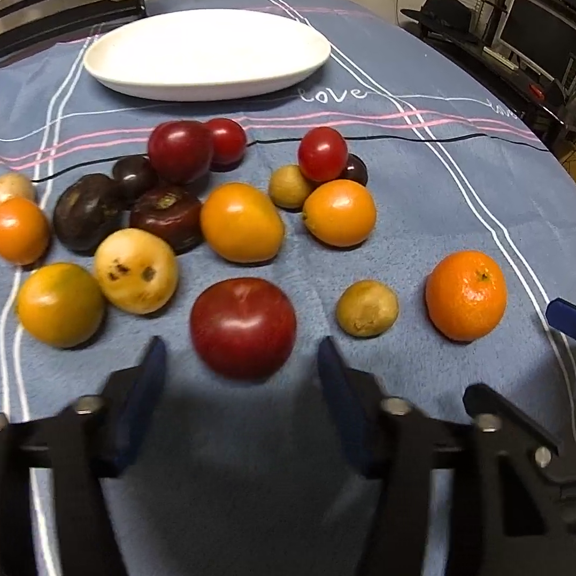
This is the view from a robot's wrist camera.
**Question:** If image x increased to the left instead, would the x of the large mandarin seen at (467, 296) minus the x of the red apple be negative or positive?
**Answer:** negative

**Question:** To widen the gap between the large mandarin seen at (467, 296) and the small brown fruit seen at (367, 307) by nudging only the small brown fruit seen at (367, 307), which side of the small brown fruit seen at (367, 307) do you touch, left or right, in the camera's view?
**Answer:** right

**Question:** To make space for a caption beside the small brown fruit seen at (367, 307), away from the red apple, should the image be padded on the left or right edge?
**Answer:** right

